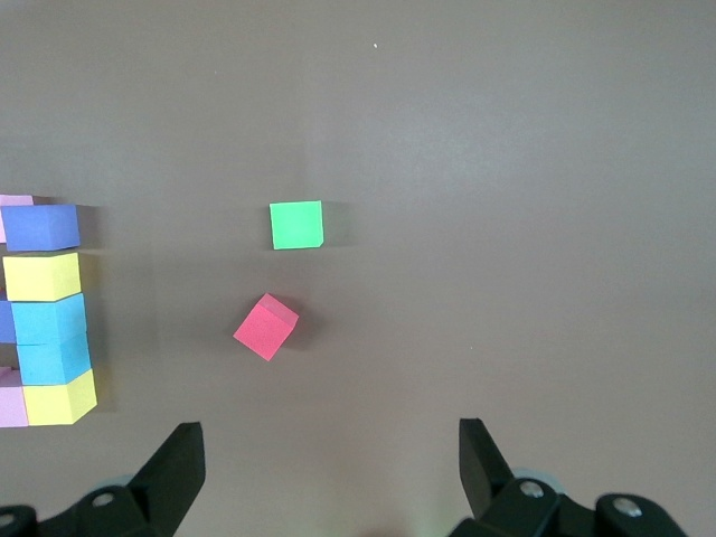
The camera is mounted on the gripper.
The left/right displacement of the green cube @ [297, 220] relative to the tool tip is 2.7 inches left.
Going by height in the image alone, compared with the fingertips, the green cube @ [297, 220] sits higher.
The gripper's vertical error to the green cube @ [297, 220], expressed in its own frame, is 3.0 inches up.
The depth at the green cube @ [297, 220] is 22.2 inches.
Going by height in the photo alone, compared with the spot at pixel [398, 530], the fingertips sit higher.
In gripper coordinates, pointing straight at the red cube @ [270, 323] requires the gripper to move down.
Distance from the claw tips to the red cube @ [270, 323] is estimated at 17.1 inches.
